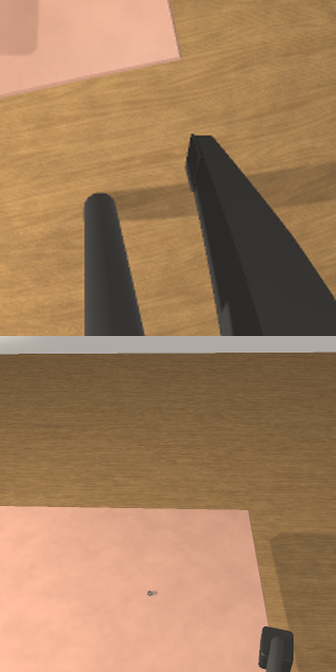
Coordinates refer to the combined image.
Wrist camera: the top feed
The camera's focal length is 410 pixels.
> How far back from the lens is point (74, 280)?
1182 mm
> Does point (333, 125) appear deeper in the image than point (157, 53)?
yes
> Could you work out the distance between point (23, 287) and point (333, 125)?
1079 mm
